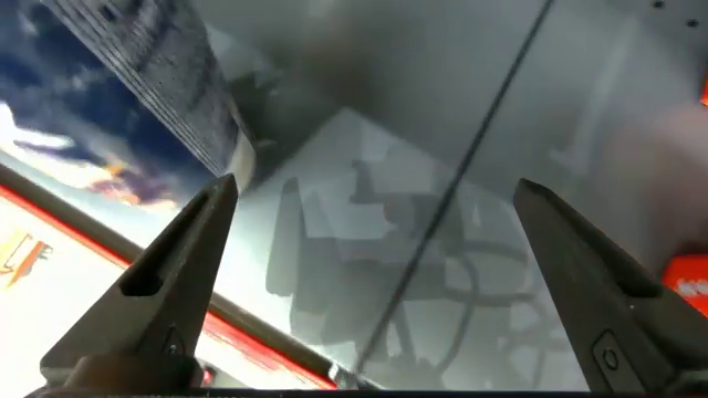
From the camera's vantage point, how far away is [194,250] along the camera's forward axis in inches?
3.42

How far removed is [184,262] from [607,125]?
26.6 cm

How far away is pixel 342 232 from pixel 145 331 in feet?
0.466

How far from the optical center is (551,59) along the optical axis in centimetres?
24.2

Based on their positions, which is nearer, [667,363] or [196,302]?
[667,363]

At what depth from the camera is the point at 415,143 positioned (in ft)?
0.727

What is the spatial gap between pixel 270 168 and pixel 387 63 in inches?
3.97

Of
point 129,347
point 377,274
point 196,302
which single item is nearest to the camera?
point 129,347

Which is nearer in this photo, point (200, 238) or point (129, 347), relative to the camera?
point (129, 347)

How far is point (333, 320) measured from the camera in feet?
0.633

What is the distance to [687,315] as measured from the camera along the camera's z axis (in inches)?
2.79

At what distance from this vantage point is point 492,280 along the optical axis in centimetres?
20.7

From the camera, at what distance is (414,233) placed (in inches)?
8.21

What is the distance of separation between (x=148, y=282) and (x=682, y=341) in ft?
0.349

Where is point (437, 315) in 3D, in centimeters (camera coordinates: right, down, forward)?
(4.6, 6.5, 19.8)

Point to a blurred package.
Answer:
(122, 100)

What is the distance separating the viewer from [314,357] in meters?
0.192

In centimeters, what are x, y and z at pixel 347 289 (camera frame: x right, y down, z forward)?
(-0.3, 5.0, 19.7)
